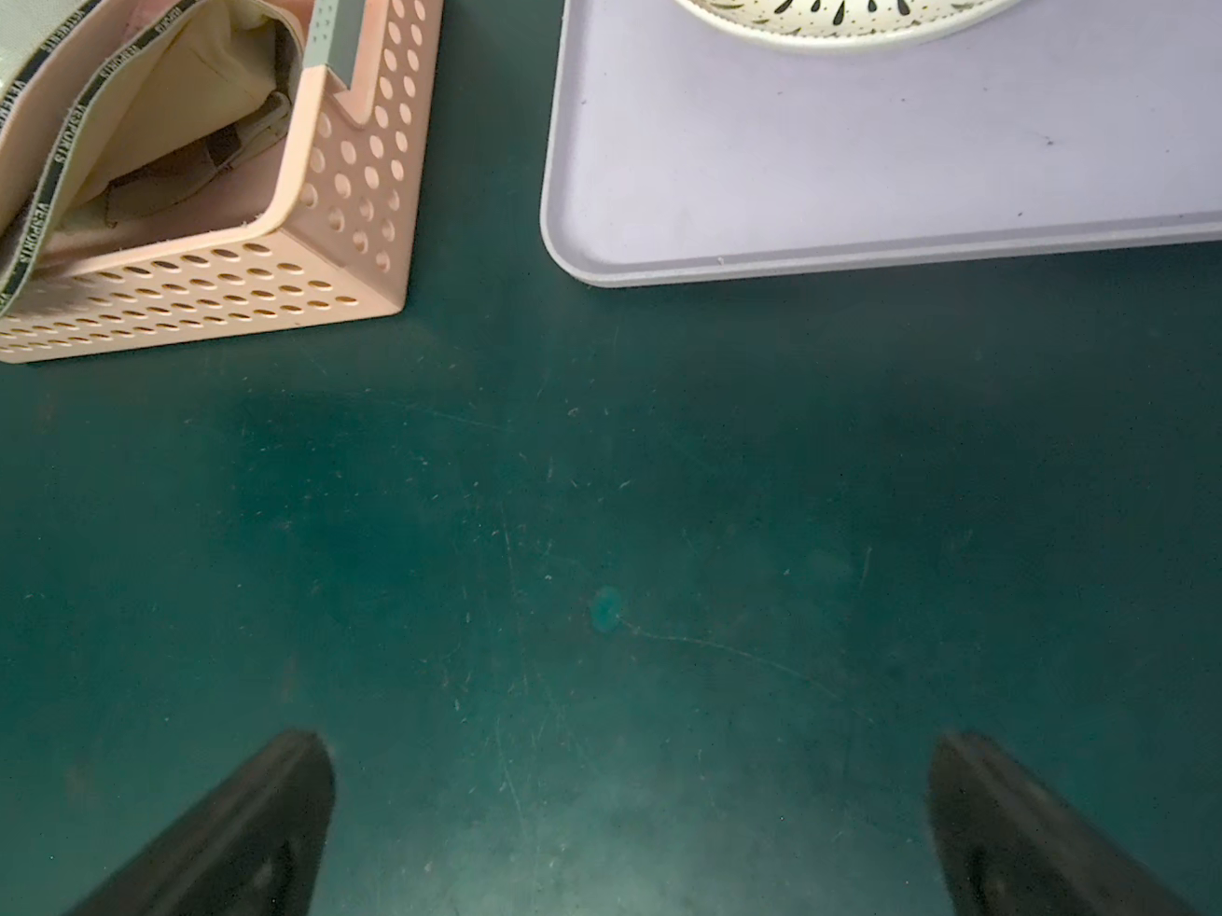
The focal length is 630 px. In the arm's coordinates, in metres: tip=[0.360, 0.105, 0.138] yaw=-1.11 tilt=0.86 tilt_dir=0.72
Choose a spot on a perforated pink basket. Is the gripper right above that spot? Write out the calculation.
Perforated pink basket: pixel (313, 266)
Going straight down, the gripper lands at: (728, 716)
Error right in the image ≈ -0.152 m
Error up in the image ≈ 0.155 m
Image right, in the arm's axes = (cos(yaw), sin(yaw)) = (cos(-1.11), sin(-1.11)) = (0.445, -0.896)
Image up, in the arm's axes = (-sin(yaw), cos(yaw)) = (0.896, 0.445)
Move = error right * image right + error up * image up = -0.152 * (0.445, -0.896) + 0.155 * (0.896, 0.445) = (0.071, 0.205) m
Goal = tip + move = (0.360, 0.105) + (0.071, 0.205) = (0.431, 0.310) m
Distance to move = sqrt(0.071^2 + 0.205^2) = 0.217 m
Lined up (within 0.02 m)? 0.217 >= 0.02, so no
